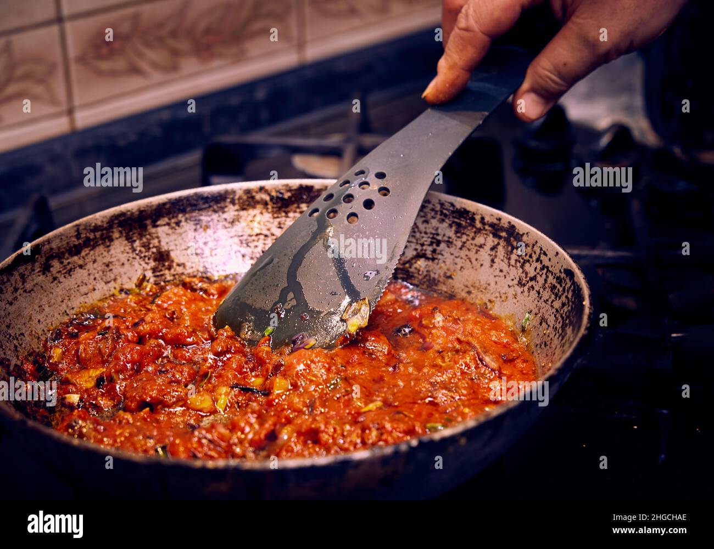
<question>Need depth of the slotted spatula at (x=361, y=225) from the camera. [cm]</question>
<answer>42.0 cm or so.</answer>
